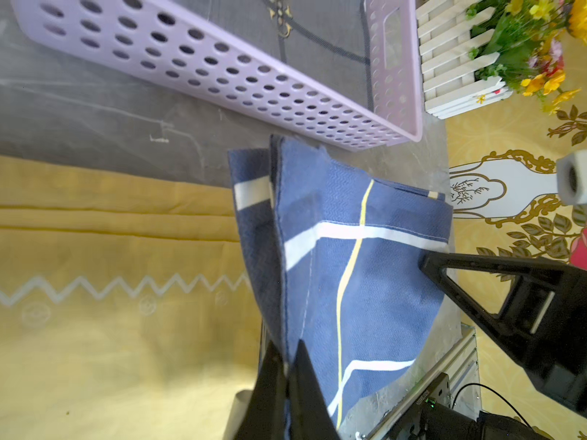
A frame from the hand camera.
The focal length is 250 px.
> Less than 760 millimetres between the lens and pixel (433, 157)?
yes
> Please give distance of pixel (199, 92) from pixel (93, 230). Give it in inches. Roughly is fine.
5
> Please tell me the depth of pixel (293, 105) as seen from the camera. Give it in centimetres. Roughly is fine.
20
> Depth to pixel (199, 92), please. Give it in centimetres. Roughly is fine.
18
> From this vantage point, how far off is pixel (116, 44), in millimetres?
132
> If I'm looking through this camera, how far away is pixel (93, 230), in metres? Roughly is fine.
0.14
